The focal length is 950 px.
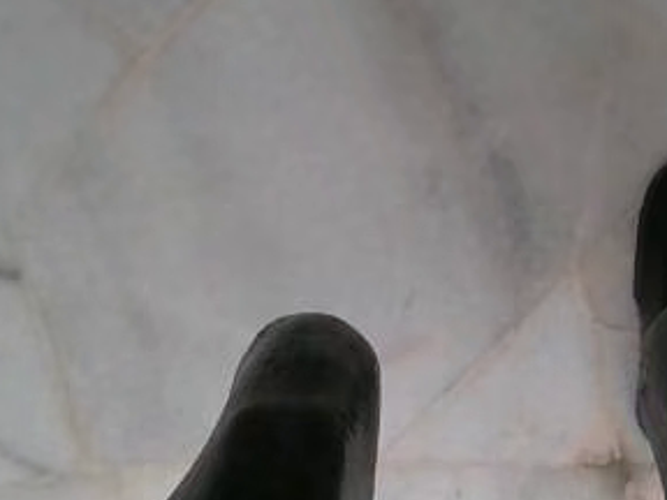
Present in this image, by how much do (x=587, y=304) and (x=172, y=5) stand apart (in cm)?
33.3

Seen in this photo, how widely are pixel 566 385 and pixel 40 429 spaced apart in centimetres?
37.2

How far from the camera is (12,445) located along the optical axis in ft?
2.294

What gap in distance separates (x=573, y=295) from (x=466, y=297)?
70 mm

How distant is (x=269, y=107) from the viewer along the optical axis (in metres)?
0.634

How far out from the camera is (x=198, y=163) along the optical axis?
0.648m

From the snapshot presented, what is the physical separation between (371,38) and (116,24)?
0.557 feet

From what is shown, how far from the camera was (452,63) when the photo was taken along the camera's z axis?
1.986 ft

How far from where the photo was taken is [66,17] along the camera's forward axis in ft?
2.159

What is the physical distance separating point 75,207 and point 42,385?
0.129m

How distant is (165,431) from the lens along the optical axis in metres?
0.671

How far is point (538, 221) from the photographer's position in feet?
1.977

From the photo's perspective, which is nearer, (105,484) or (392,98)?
(392,98)

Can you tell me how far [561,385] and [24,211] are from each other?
38.5 cm

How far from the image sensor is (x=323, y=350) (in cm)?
9.3

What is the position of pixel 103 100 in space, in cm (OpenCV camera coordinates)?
(-15.1, -9.9, 65.8)

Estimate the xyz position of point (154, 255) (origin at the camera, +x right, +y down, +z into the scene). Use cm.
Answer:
(-12.0, 0.4, 66.1)

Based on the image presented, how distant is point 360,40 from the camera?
617 millimetres

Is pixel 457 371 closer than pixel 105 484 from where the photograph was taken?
Yes

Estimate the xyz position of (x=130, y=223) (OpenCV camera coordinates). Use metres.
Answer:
(-0.135, -0.017, 0.662)
